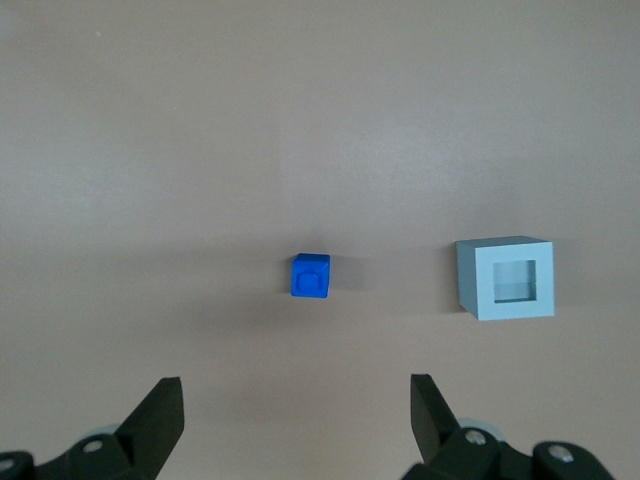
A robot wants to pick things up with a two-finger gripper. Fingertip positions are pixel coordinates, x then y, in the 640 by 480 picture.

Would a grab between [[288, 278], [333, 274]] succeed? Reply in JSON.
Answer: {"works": true}

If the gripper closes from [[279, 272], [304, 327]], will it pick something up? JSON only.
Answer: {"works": false, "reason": "slips"}

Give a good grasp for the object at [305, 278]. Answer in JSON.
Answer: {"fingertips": [[286, 275], [335, 276]]}

